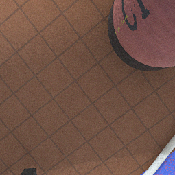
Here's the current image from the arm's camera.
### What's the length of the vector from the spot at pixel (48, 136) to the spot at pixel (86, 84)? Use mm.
45 millimetres

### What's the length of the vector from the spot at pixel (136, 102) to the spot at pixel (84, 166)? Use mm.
58 millimetres

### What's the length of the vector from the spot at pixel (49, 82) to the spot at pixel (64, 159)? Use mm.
55 millimetres

